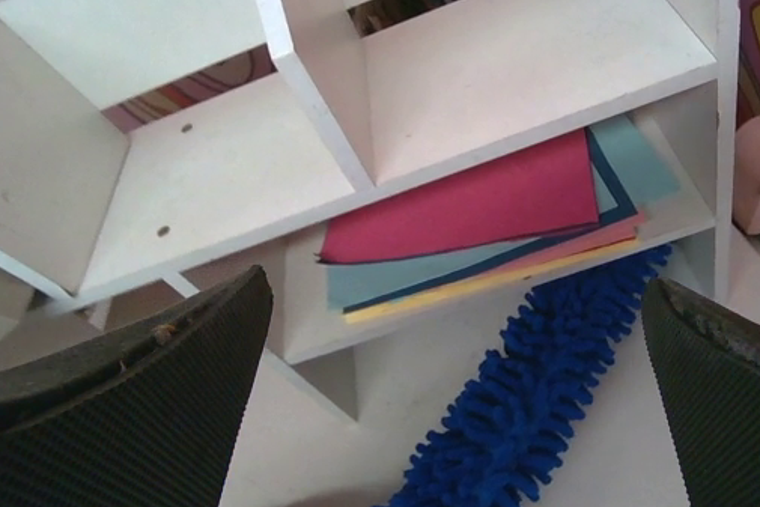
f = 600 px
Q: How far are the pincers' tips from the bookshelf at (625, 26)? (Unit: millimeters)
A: about 239 millimeters
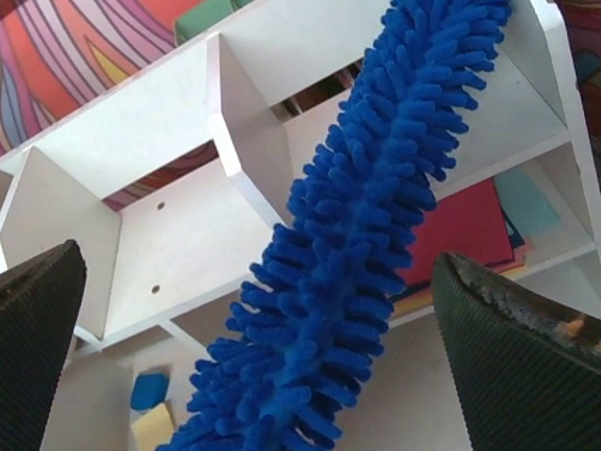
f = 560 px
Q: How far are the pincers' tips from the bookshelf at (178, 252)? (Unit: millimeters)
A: about 323 millimeters
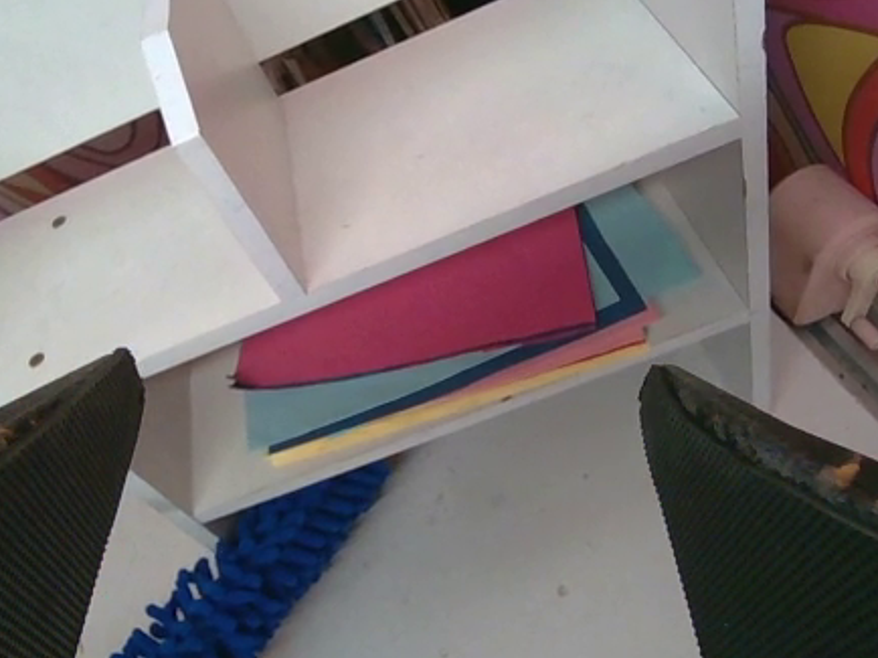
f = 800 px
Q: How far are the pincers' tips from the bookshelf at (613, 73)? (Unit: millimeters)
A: about 244 millimeters
